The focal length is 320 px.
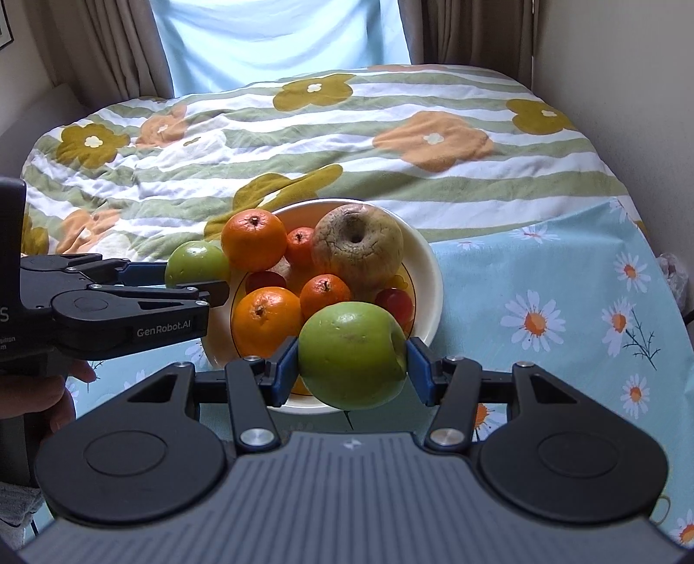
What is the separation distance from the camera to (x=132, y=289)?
15.0 centimetres

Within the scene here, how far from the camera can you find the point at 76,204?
74.1 cm

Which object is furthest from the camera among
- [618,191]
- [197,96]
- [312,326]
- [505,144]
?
[197,96]

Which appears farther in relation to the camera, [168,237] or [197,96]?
[197,96]

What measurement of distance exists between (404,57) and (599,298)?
4.644ft

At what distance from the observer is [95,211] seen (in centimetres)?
75.4

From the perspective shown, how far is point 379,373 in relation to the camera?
0.385 feet

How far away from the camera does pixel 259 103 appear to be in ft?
3.047

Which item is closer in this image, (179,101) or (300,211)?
(300,211)

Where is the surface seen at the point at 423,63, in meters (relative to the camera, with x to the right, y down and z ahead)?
(0.316, -0.883, 1.176)

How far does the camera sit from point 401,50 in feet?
3.999

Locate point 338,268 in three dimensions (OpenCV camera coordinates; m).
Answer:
(-0.009, 0.000, 0.234)

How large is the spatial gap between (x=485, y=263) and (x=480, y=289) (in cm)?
2.9

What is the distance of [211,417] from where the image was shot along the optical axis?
222 millimetres

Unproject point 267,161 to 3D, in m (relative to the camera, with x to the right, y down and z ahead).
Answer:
(-0.206, -0.263, 0.753)

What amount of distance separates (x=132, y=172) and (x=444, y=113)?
0.961 metres

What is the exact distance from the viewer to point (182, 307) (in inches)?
5.67

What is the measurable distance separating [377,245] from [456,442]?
0.187 metres

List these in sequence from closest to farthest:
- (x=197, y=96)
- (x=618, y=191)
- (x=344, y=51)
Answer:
(x=618, y=191), (x=197, y=96), (x=344, y=51)

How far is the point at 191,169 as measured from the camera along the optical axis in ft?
2.567

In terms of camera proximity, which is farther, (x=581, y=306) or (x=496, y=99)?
(x=496, y=99)

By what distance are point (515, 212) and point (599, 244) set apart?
0.910ft

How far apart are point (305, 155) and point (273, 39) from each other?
34.69 inches
